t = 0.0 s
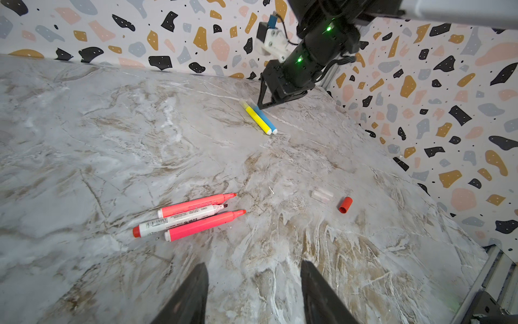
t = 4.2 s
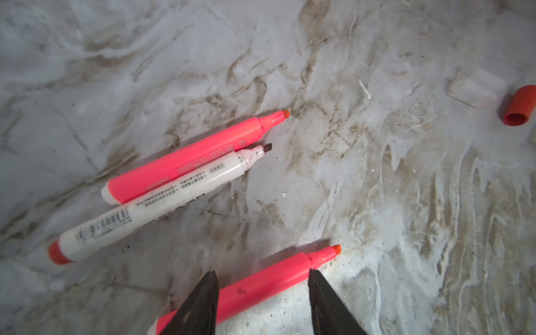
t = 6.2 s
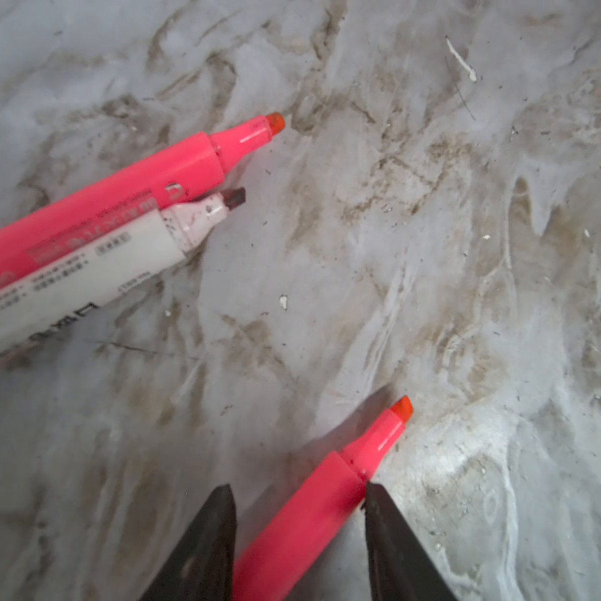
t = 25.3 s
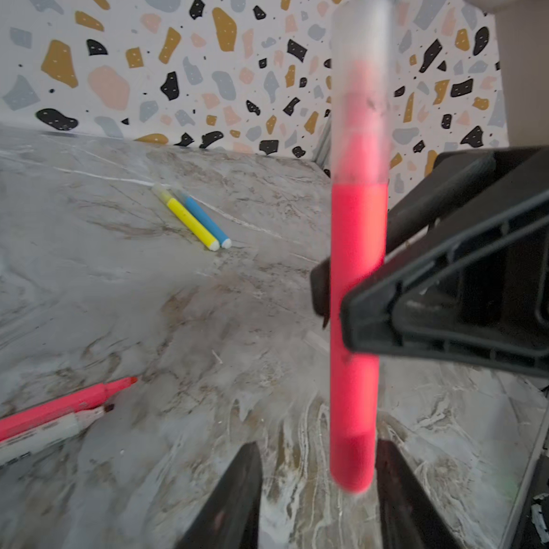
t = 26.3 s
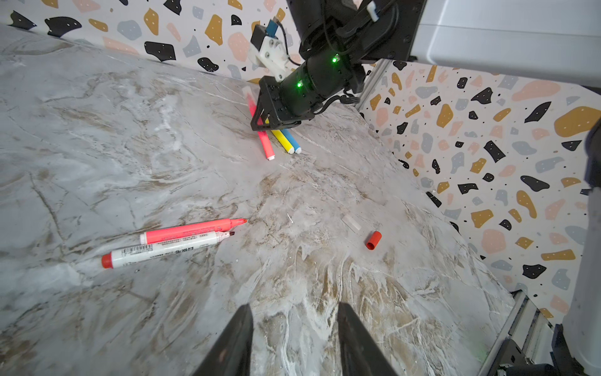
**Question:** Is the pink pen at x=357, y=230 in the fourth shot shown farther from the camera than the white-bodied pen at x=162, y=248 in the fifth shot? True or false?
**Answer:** false

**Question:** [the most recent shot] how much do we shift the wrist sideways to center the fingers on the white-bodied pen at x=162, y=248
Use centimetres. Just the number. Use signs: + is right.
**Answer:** -14.3

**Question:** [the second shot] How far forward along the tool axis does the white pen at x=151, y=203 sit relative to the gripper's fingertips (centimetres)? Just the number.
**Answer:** 2.6

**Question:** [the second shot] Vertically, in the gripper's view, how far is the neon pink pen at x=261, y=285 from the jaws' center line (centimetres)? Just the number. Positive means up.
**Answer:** -1.6

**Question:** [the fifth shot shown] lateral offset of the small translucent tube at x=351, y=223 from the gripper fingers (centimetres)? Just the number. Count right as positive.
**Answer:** 10.8

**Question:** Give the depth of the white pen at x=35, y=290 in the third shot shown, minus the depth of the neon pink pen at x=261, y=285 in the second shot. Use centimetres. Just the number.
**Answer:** -2.3

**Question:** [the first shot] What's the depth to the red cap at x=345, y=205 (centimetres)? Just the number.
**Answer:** 38.4

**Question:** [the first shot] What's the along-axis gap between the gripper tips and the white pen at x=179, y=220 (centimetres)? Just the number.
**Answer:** 14.1

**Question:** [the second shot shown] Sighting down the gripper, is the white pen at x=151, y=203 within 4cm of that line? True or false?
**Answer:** false

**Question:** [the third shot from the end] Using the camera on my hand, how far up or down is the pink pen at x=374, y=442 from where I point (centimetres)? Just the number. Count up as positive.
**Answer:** 1.1

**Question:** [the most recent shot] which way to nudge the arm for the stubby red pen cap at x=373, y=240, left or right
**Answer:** right

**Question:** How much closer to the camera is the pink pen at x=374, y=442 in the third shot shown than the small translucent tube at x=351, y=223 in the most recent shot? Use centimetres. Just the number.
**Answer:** 30.4

